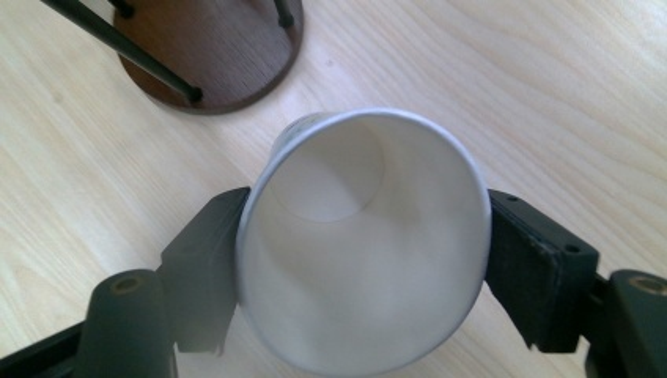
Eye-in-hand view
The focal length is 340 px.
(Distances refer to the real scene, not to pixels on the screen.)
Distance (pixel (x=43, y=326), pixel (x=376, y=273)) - 0.20 meters
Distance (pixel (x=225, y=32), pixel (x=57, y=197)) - 0.13 meters
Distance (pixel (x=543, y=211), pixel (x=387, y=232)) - 0.10 meters
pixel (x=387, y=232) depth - 0.13 meters
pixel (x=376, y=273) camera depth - 0.12 meters
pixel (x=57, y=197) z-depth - 0.19 meters
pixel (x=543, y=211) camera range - 0.18 meters
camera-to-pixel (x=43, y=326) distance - 0.19 meters
